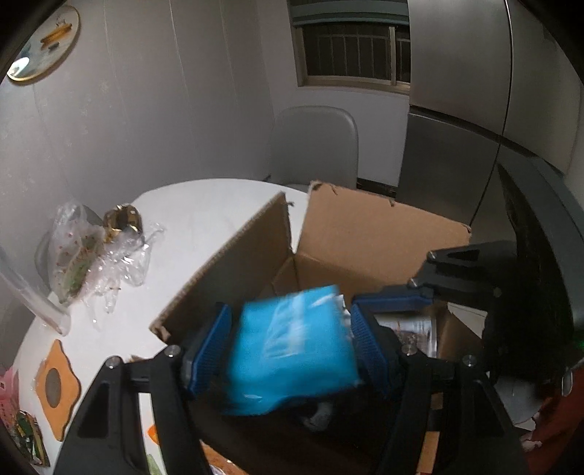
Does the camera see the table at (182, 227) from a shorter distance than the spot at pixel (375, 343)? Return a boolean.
False
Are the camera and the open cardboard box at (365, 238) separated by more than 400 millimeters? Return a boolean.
False
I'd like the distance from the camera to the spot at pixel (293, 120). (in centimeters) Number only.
89.6
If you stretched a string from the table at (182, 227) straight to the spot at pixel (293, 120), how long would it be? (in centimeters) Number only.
73.5
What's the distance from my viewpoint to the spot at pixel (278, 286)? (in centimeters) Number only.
20.2
